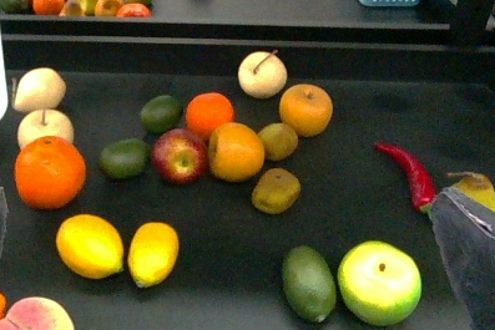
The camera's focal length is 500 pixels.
Question: How wide do my fingers need to spread to hold the lemon?
Answer: 2.3 in.

Question: At what distance from the camera does the lemon appear?
Answer: 22.7 in.

Question: Who is nearer to the camera, the chilli or the matt black shelf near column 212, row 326?
Answer: The matt black shelf.

Question: the depth at the orange?
Answer: 26.0 in.

